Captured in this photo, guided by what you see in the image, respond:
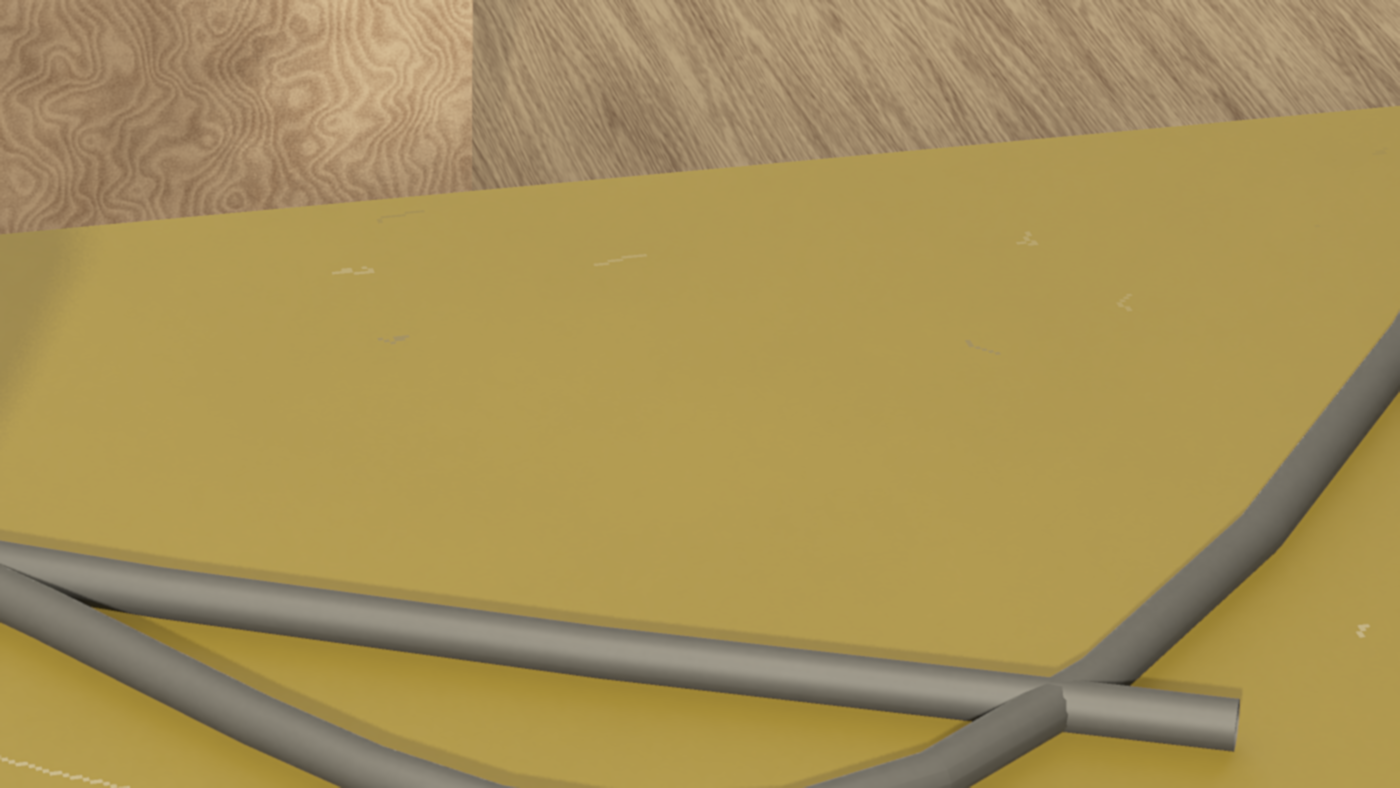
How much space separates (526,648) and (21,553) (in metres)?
0.065

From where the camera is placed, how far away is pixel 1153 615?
674mm

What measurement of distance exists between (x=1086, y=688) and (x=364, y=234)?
161mm

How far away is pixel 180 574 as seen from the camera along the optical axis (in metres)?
0.678

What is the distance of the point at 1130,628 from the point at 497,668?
77 mm

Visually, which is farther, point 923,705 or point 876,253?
point 876,253

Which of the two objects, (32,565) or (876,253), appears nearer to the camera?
(32,565)

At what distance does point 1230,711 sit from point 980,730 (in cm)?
3.0

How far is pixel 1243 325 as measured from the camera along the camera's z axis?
0.757 meters

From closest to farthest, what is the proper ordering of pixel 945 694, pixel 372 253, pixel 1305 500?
1. pixel 945 694
2. pixel 1305 500
3. pixel 372 253

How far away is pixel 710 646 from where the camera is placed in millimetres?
665

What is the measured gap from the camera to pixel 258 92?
267.3 centimetres

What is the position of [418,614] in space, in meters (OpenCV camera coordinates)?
(-0.034, 0.027, 0.671)

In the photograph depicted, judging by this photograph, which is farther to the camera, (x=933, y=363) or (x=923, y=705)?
(x=933, y=363)

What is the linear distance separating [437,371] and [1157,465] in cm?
9.7

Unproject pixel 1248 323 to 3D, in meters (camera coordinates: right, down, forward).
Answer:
(0.075, -0.010, 0.758)

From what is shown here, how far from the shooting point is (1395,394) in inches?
28.91

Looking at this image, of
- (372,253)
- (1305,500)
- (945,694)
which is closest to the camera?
(945,694)

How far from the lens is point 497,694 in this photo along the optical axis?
2.187ft

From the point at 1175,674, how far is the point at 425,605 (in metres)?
0.091

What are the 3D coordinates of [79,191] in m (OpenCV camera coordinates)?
(-0.299, -0.098, 2.673)

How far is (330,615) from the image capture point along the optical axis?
673 millimetres

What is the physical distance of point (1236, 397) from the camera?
739mm
